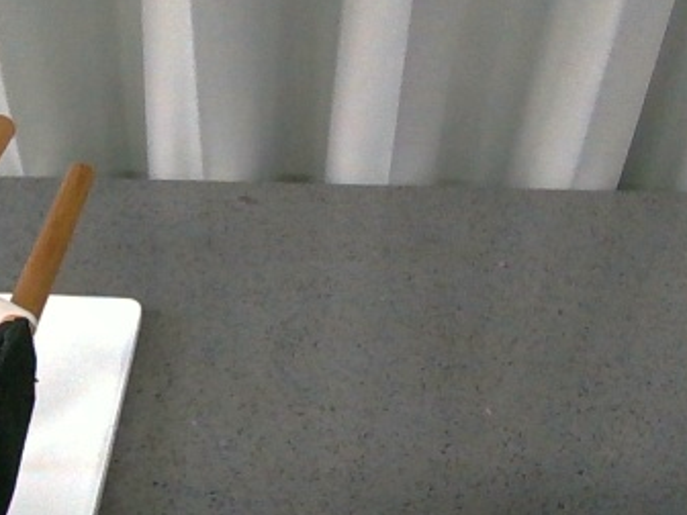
Find the depth of the surface at (315, 295). Answer in meters.
Answer: 0.545 meters
Range to the surface at (164, 501), in meters?
Answer: 0.404 meters
Depth to the surface at (313, 487), please. Answer in meters.
Answer: 0.421 meters
Depth reading at the surface at (573, 109), in meters?
Answer: 0.638 meters
What's the length of the vector from the surface at (446, 207) to the surface at (315, 295), in meters?
Answer: 0.157 meters
how far is it the surface at (362, 193) to the surface at (573, 109)
Answer in meters.
Answer: 0.176 meters
Determine whether the surface at (589, 509) is positioned farther from the camera than the surface at (362, 193).
Answer: no
Estimate the distance that separates the surface at (589, 509) and the surface at (164, 501). Answer in meters.
Answer: 0.211 meters
